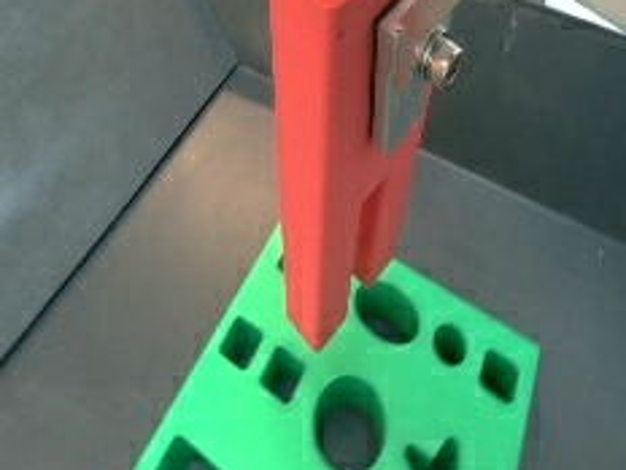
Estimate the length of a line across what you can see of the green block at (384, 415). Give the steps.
Real size ~ 24.4 cm
Edge pixels: (188, 378), (522, 442)
Apparent size = sqrt((522 - 188)**2 + (442 - 378)**2) = 340 px
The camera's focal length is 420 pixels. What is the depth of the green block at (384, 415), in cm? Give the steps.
Distance from the camera = focal length * real size / apparent size = 420 * 24.4 / 340 = 30.1 cm
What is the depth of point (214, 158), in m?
0.48
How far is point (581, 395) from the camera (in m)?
0.36
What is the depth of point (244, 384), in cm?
31.2
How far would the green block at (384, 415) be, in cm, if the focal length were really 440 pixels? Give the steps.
Distance from the camera = focal length * real size / apparent size = 440 * 24.4 / 340 = 31.6 cm
